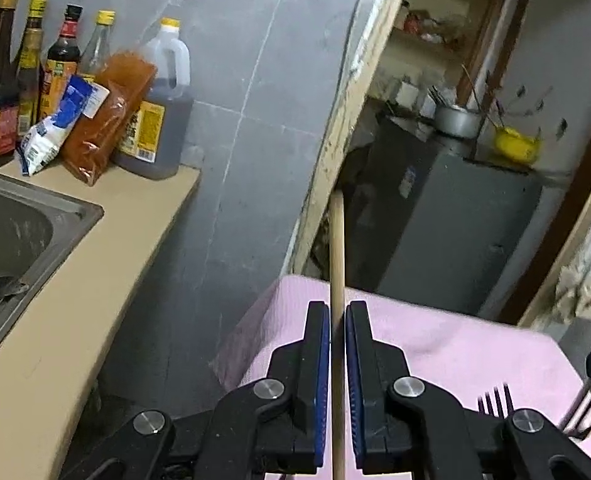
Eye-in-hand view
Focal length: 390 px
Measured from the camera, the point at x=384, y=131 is 143.2 centimetres away.
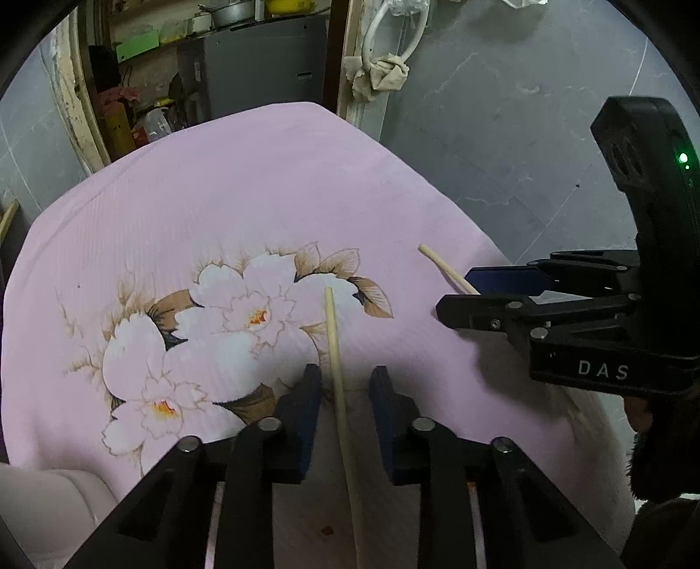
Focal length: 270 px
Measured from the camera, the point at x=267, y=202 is 18.4 centimetres away.
